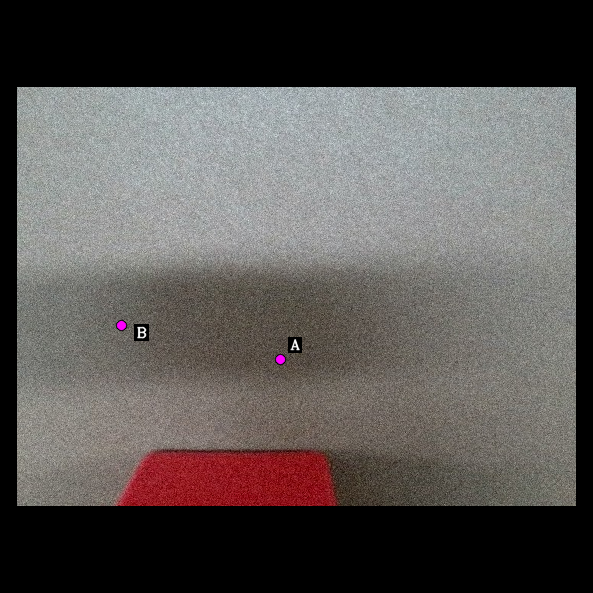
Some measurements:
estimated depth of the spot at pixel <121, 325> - 15 cm
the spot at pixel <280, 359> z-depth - 15 cm
